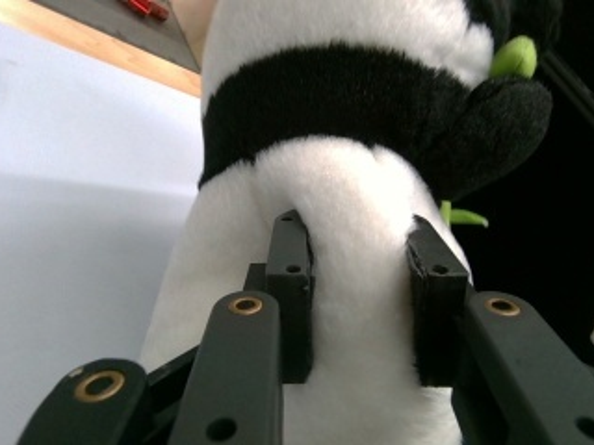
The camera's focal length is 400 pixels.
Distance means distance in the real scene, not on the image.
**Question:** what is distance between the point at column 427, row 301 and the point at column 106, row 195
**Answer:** 22.3 cm

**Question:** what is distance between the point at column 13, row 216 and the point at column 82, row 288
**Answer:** 4.8 cm

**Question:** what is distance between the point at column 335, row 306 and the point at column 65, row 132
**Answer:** 23.4 cm

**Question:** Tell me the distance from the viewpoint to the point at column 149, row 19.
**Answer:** 167.7 cm

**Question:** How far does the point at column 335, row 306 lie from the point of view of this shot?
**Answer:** 9.0 cm

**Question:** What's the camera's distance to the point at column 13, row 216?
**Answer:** 20.2 cm

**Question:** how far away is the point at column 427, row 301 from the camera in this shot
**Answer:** 7.8 cm

